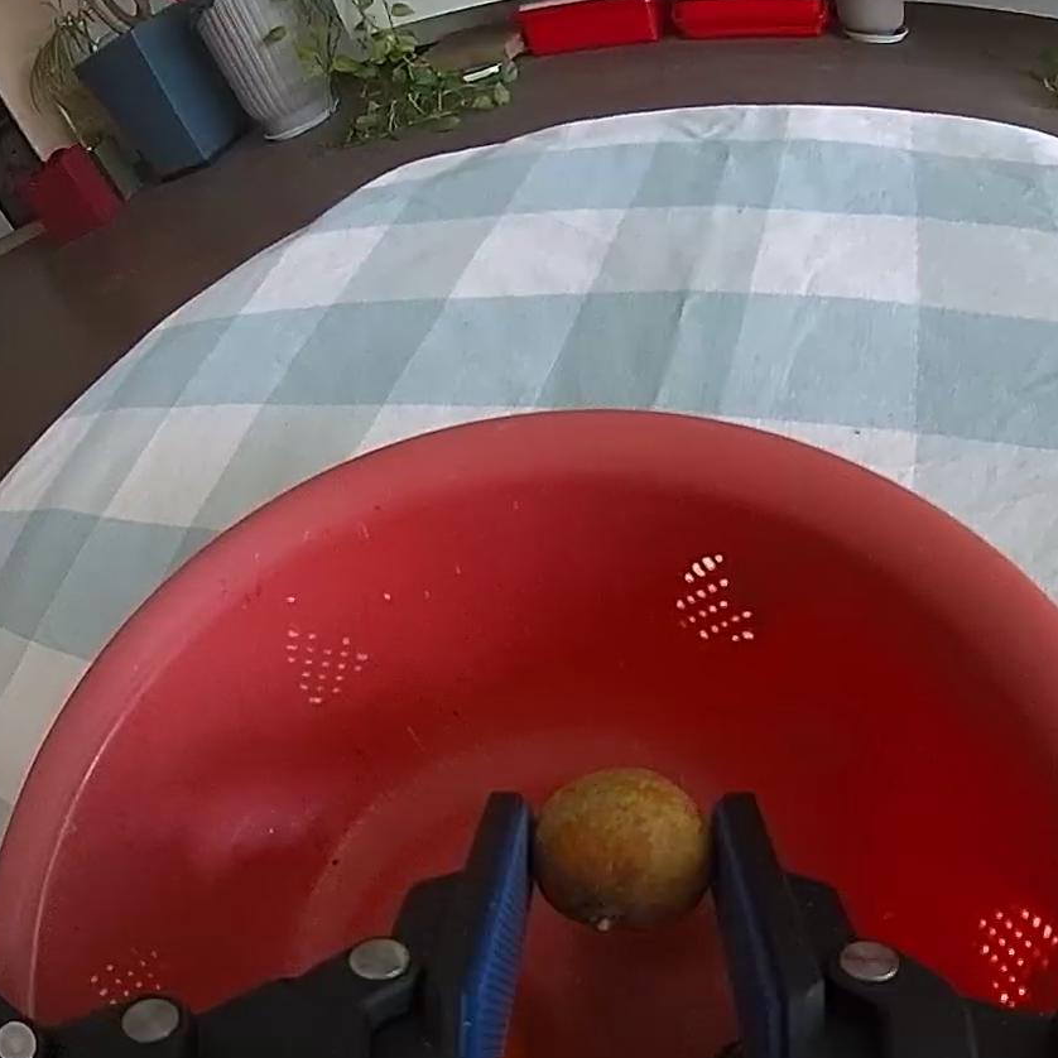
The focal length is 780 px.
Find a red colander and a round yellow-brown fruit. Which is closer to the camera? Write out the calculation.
Red colander: at (211, 754), depth ≈ 14.2 cm
Round yellow-brown fruit: at (621, 846), depth ≈ 10.7 cm
Depths: 10.7 < 14.2
Closer to the camera: round yellow-brown fruit
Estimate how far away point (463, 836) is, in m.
0.155
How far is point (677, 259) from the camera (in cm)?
23.9
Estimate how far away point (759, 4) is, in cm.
132.8
